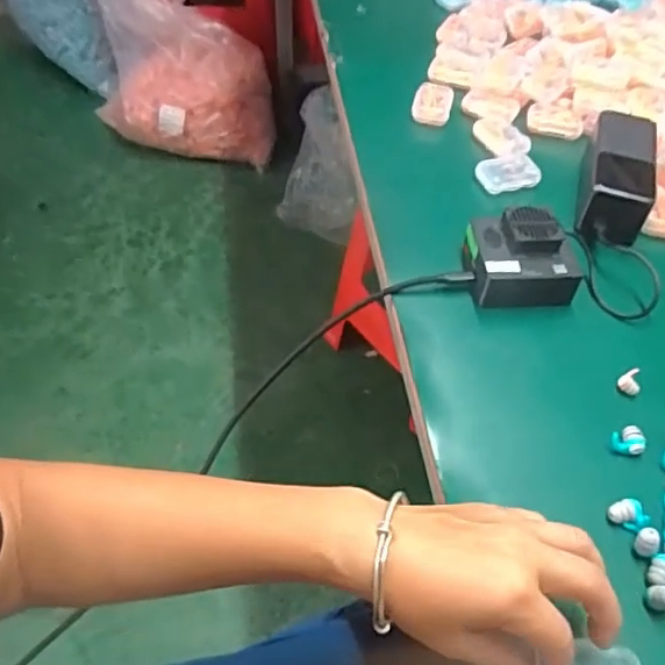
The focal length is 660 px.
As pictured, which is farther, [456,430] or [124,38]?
[124,38]

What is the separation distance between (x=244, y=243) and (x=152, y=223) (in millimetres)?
231

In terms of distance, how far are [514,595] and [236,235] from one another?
5.099 ft

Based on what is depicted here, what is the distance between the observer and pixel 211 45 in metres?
1.748

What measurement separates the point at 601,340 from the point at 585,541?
0.213 metres

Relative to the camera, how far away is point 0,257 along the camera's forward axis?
5.132 ft

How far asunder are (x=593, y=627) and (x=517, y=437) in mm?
138

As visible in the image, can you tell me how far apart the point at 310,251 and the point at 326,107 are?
395mm

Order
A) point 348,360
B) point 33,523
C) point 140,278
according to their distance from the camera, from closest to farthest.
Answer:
point 33,523 < point 348,360 < point 140,278

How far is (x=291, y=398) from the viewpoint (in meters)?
1.335

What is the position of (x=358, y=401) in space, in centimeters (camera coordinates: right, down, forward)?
(5.4, 13.9, 130.7)

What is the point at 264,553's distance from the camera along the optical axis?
1.077ft

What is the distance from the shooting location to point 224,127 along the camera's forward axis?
5.880 feet

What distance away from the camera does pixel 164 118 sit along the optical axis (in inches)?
68.07

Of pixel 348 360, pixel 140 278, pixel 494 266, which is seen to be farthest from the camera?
pixel 140 278

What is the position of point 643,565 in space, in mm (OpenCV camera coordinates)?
(187, 140, 385)

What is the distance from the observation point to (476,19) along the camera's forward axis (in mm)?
790

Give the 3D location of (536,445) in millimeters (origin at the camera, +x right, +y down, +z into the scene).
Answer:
(138, 77, 439)

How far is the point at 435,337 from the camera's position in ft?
1.602

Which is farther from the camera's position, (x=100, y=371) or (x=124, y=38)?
(x=124, y=38)

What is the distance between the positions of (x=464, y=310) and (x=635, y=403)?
140mm

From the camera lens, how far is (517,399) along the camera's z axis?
45.9 cm

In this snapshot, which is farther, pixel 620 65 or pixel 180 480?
pixel 620 65
